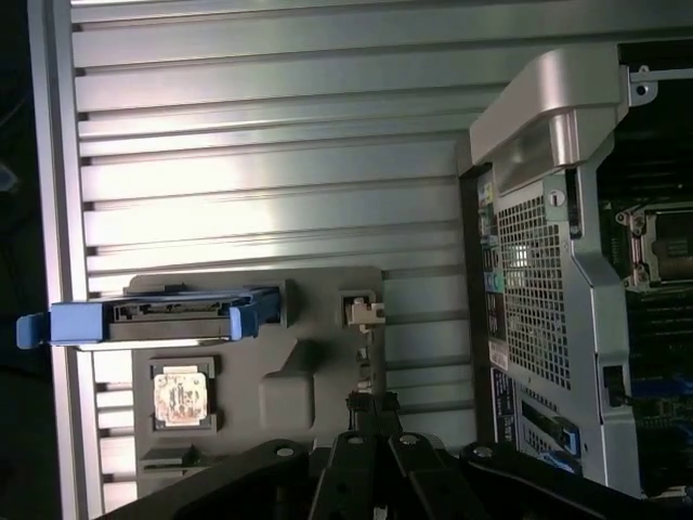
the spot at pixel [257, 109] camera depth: 37 centimeters.
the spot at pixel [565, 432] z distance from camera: 23 centimeters.
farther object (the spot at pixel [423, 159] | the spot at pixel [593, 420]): The spot at pixel [423, 159].
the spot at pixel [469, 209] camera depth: 36 centimeters.
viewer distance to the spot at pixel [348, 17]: 37 centimeters.
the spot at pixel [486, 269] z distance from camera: 35 centimeters.
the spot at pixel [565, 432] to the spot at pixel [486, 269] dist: 15 centimeters.
